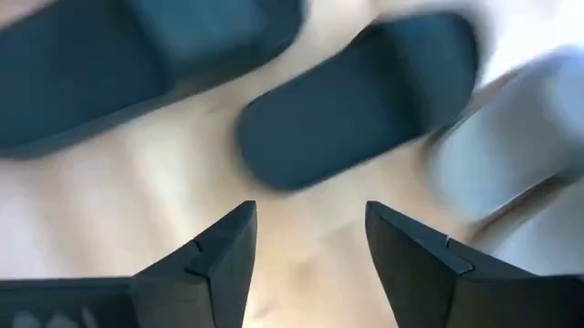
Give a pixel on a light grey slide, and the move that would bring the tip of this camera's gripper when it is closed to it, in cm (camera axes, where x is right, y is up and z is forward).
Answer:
(511, 155), offset (17.8, 2.6, 14.3)

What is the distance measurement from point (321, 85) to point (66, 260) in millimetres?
218

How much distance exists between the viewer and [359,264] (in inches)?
9.47

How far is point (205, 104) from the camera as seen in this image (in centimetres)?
22.4

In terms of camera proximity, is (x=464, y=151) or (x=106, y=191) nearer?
(x=106, y=191)

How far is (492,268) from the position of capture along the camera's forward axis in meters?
0.060

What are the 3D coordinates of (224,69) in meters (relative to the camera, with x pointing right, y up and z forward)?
(-0.048, 0.069, 0.219)

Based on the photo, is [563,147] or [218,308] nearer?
[218,308]

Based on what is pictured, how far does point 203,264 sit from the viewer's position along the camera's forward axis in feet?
0.210

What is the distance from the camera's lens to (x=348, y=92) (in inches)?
9.43

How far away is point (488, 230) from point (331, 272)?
0.146 m

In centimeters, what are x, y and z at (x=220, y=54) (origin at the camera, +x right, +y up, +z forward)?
(-5.0, 7.8, 21.4)

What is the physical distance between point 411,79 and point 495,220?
14.7 centimetres

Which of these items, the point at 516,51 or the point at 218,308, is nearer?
the point at 218,308

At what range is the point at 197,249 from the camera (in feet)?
0.234

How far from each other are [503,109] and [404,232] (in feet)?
0.797

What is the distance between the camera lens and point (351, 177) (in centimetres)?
24.5

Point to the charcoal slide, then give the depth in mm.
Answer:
(365, 101), 242 mm

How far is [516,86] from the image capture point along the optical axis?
265 millimetres
